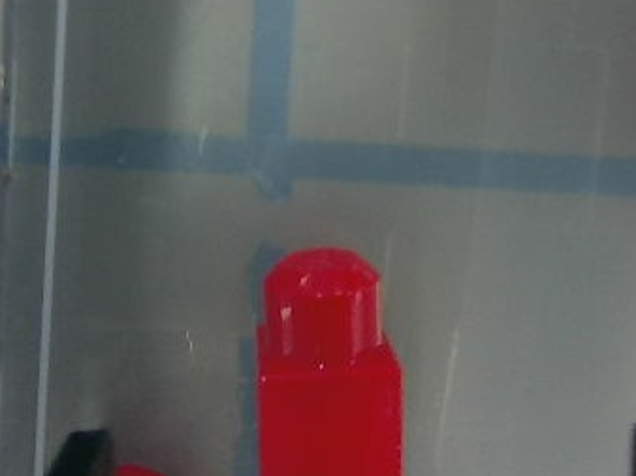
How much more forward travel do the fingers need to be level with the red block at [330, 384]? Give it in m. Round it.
0.02 meters
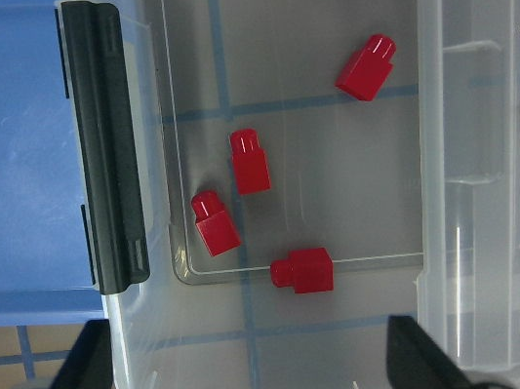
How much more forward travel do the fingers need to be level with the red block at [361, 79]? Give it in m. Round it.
0.25 meters
